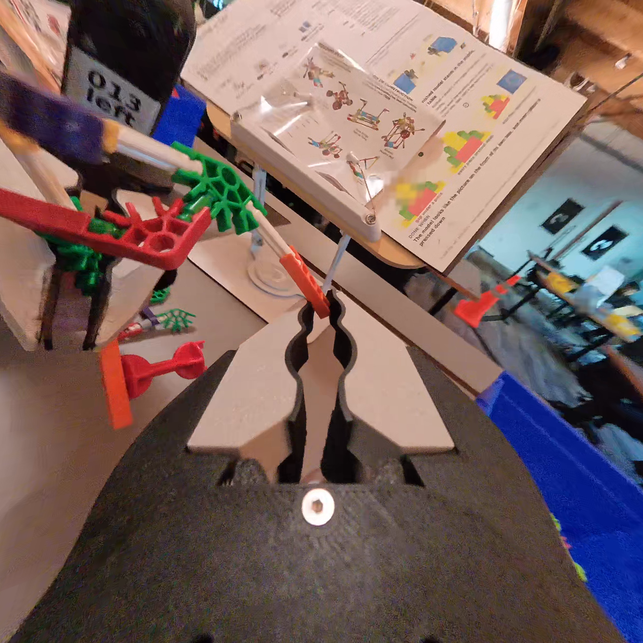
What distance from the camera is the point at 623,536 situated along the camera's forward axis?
0.971ft

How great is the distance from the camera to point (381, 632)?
0.037 meters

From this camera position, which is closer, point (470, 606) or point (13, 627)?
point (470, 606)

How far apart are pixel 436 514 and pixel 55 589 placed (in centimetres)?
6.4

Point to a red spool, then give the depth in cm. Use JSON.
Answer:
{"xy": [161, 368], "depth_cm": 14.5}

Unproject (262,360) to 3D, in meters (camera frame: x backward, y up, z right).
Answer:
(-0.089, -0.013, -0.019)

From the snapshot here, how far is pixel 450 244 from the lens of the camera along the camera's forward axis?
27.8 centimetres

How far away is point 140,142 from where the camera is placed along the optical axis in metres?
0.070

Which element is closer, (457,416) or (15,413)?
(457,416)

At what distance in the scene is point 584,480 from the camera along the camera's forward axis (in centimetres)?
31.7

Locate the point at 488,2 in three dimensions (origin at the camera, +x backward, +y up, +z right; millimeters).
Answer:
(-3930, 4652, 2437)

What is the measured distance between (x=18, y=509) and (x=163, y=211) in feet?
0.669

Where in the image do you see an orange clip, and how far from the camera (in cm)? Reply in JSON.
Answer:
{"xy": [306, 285], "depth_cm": 12.3}

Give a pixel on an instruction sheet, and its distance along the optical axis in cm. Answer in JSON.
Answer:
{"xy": [382, 115], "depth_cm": 30.1}

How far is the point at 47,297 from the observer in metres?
0.082

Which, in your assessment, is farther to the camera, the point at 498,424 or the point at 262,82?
the point at 498,424

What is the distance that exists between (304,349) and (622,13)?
6.212 m

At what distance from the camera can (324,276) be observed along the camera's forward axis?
52.0 cm

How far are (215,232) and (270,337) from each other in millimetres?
400

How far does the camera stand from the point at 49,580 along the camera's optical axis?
144mm
